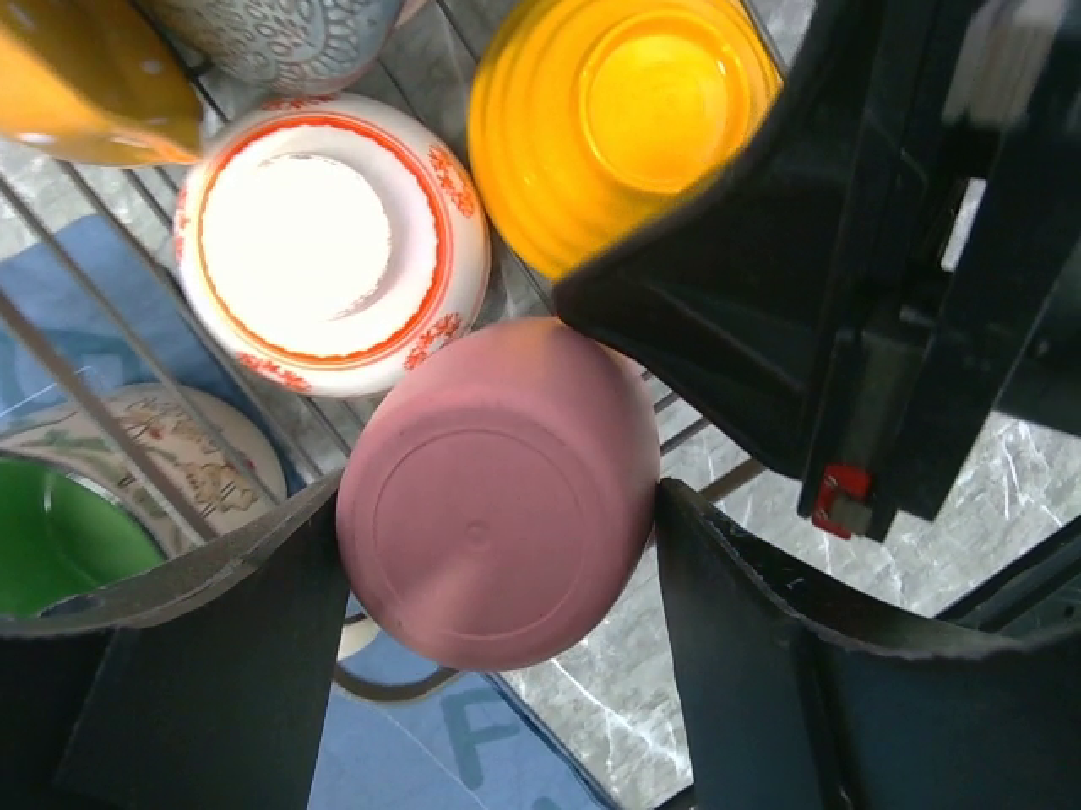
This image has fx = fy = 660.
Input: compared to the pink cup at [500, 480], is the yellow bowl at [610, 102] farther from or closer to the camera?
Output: farther
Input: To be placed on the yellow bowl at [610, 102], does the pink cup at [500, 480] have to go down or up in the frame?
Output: up
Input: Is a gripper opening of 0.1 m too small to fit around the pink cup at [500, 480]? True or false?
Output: false
